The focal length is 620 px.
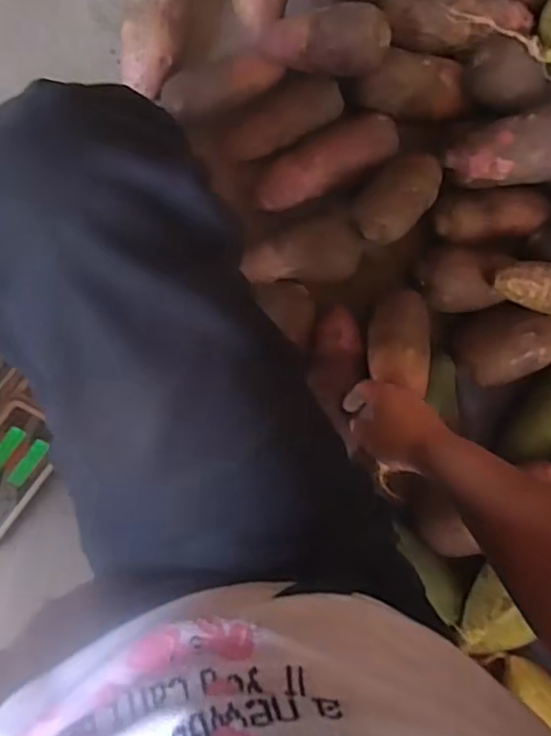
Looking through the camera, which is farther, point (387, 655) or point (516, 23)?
point (516, 23)

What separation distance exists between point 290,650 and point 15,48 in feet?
2.44

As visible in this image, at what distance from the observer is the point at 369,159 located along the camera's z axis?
0.67m

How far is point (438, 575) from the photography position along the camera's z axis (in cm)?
70.4

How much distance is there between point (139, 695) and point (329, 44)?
1.968 ft

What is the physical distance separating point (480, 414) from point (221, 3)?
600 mm

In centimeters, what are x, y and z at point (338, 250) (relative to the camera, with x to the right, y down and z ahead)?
(7.0, -13.4, 68.5)

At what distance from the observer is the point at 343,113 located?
699 mm

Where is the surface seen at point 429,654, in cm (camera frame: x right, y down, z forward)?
(7.3, 13.5, 32.4)

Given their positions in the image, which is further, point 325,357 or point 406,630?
point 325,357

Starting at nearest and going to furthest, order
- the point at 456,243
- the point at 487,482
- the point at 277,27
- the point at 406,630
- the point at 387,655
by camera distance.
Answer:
1. the point at 387,655
2. the point at 406,630
3. the point at 487,482
4. the point at 277,27
5. the point at 456,243

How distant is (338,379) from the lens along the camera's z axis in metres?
0.68

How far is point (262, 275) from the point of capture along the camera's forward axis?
2.265 ft

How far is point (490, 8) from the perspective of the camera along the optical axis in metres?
0.65

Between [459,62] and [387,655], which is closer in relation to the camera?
[387,655]

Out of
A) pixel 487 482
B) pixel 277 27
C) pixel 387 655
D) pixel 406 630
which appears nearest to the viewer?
pixel 387 655

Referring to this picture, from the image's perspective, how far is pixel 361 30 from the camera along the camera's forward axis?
2.009 ft

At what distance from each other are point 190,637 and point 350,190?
50.9 centimetres

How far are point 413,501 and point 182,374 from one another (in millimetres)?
469

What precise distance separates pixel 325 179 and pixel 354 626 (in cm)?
48.7

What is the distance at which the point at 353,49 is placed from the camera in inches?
24.47

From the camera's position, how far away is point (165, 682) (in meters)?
0.28

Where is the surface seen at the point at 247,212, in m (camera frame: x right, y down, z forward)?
(-0.034, -0.187, 0.715)
